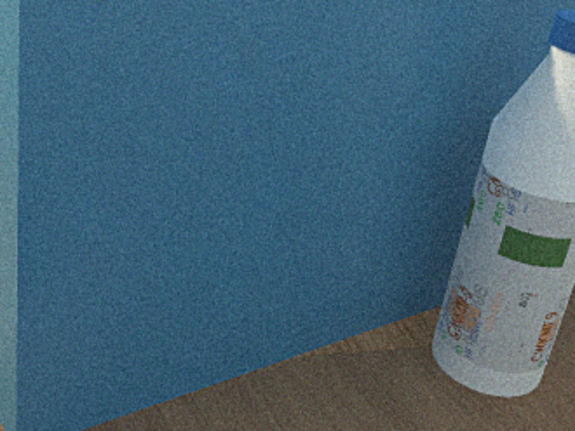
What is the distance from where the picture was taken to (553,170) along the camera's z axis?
36.6 centimetres

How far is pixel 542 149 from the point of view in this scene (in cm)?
36.5

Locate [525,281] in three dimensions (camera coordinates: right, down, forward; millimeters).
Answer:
(112, 31, 393)

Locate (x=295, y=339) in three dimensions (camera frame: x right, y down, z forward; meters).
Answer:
(0.004, 0.062, 0.424)

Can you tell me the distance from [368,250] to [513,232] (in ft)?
0.24

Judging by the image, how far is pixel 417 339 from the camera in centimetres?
45.8

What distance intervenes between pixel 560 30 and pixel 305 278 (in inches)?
6.42

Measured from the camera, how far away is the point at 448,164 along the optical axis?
0.43 meters

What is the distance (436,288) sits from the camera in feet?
1.57

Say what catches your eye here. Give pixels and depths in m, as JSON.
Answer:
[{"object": "bottle", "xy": [532, 213], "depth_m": 0.378}]

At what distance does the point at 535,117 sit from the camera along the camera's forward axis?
36.7cm

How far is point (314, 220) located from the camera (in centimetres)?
38.9

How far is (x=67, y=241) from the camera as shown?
1.026 ft
